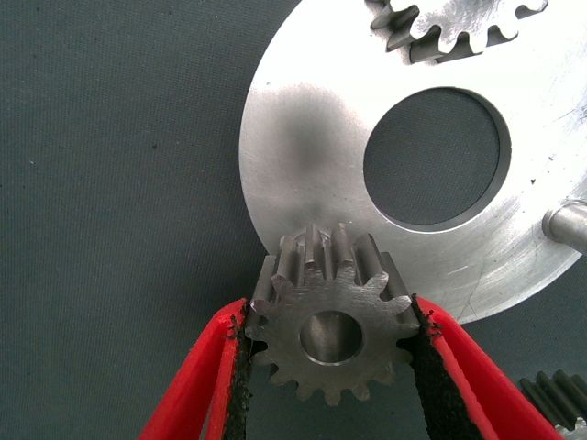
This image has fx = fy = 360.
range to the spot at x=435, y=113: 12.3 centimetres.
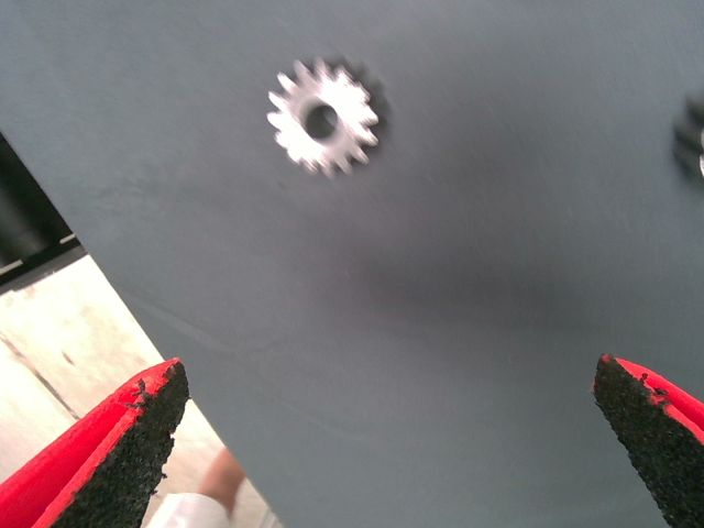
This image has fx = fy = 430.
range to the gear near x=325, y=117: 16.6 centimetres.
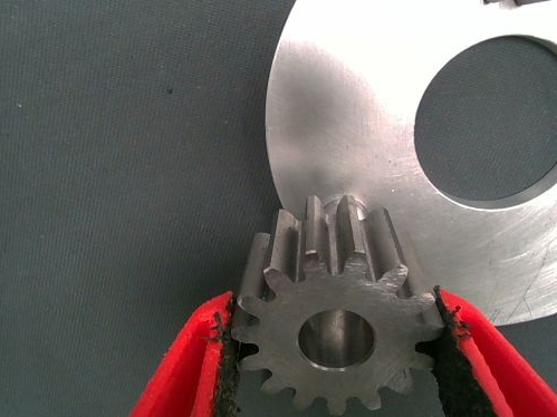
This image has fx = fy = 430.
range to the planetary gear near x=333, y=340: 9.4 centimetres.
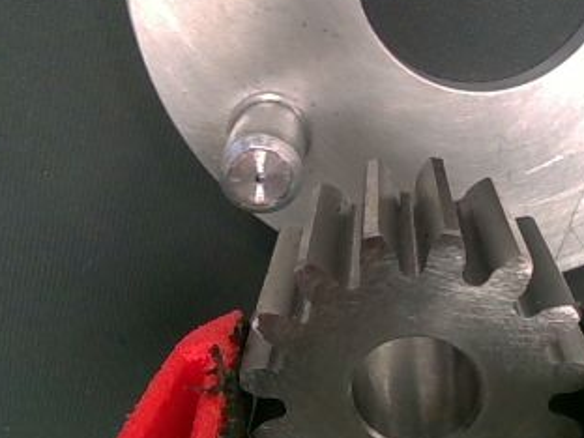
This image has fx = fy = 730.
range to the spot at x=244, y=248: 16.2 centimetres.
